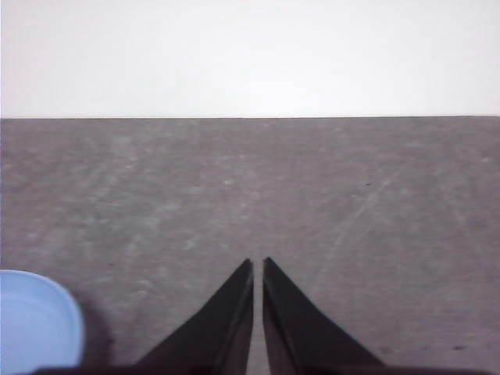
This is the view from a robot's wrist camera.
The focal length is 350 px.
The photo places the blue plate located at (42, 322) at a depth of 26.3 centimetres.
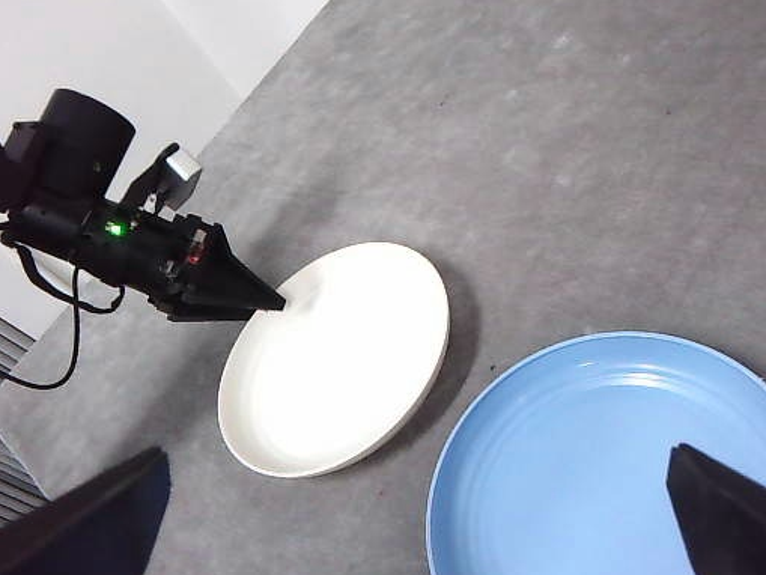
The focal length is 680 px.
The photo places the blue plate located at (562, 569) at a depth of 35.3 centimetres.
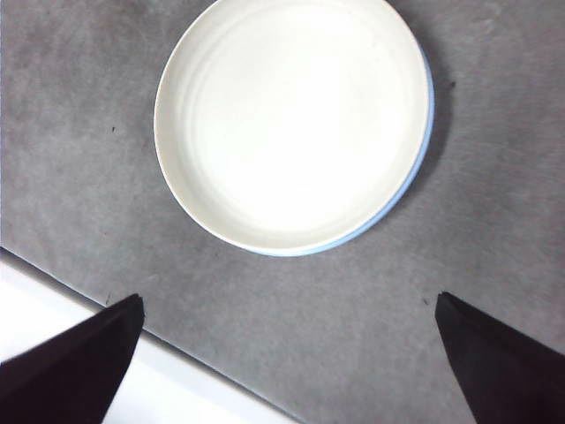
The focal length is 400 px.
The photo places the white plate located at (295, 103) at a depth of 30.9 centimetres.
